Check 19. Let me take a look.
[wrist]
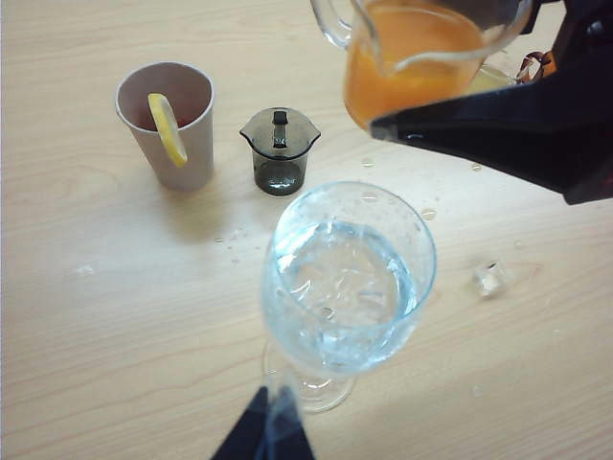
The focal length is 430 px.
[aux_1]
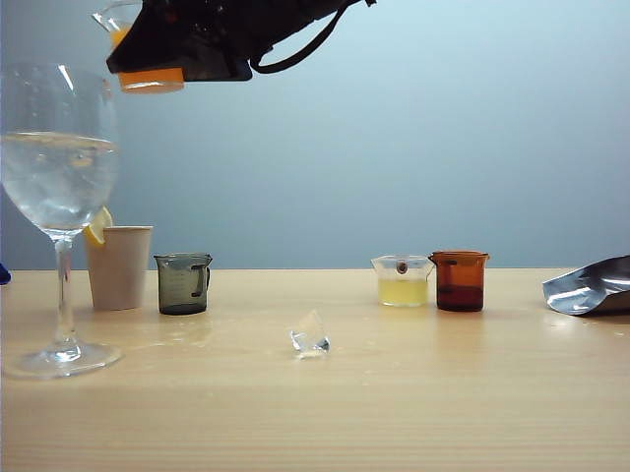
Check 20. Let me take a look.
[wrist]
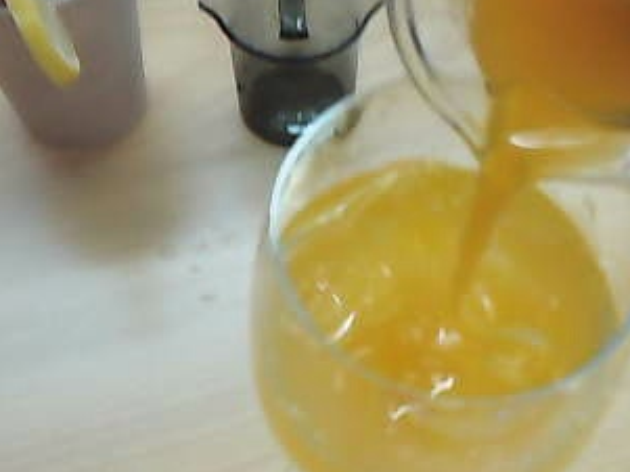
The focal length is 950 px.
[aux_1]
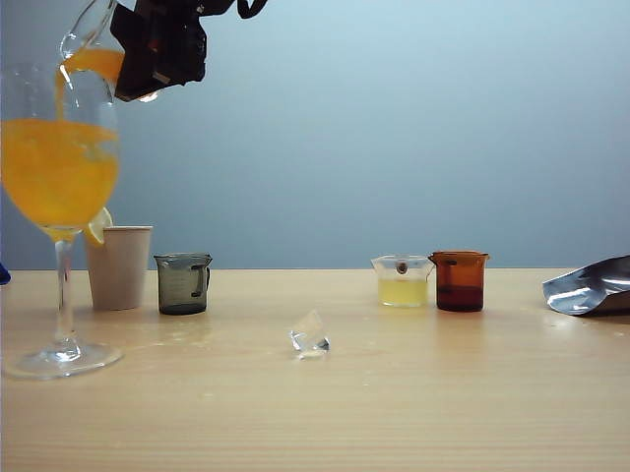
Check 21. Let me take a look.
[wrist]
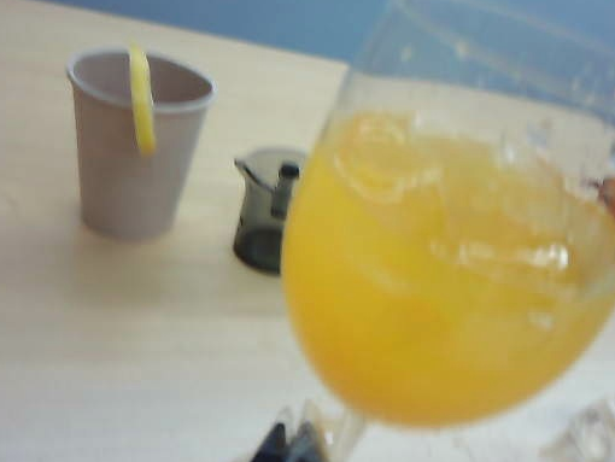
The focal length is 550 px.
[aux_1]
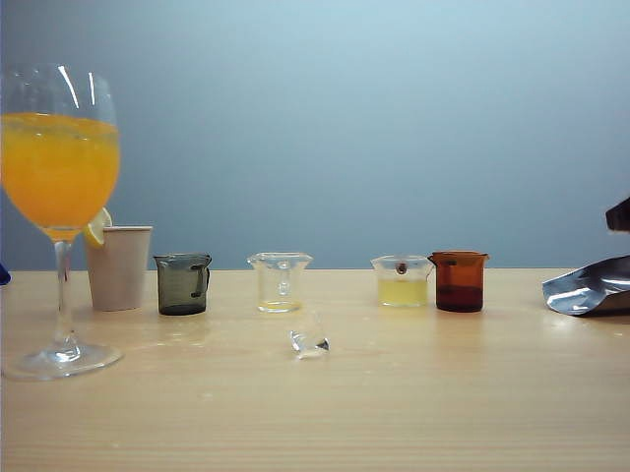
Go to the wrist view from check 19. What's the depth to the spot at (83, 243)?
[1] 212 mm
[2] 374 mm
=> 2
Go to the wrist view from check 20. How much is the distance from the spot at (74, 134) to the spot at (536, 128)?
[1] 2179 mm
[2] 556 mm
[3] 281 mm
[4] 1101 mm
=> 3
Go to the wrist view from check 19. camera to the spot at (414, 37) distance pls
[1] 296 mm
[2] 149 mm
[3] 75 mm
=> 2
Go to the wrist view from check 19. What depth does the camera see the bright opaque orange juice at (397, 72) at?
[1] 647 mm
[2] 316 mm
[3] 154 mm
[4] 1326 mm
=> 3
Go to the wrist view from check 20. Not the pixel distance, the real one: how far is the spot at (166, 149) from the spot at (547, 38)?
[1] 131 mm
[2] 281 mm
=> 2
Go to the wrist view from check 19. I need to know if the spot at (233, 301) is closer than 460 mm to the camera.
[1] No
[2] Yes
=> 2
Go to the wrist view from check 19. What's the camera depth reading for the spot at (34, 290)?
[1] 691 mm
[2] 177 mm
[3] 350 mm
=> 3
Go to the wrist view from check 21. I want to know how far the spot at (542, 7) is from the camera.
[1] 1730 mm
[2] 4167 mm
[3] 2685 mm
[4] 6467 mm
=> 1
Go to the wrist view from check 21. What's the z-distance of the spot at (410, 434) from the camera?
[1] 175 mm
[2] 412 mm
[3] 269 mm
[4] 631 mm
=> 3
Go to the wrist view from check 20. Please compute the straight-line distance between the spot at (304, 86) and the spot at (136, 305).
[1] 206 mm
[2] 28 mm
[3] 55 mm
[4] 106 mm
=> 4
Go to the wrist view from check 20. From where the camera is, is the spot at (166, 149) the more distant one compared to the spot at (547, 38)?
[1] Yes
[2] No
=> 1
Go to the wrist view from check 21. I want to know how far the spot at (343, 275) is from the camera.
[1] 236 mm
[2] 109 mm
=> 2
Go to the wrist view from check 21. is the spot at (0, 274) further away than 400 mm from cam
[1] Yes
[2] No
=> 2
